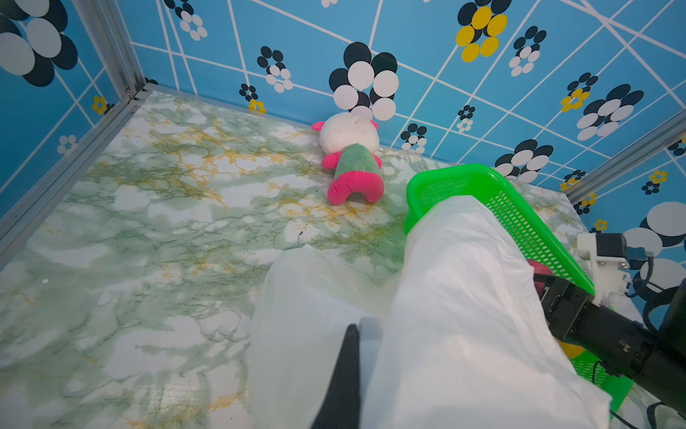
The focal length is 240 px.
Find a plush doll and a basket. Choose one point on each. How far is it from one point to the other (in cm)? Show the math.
Plush doll: pixel (348, 136), depth ~ 45.8 cm
Basket: pixel (477, 181), depth ~ 50.6 cm
Gap across the image ~ 27.9 cm
Depth gap = 50.6 - 45.8 = 4.8 cm
Straight-line distance = sqrt(gap across the image**2 + depth gap**2) = sqrt(27.9**2 + 4.8**2) = 28.3 cm
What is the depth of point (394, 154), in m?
0.60
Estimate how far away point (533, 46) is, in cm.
46.1
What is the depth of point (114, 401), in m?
0.24
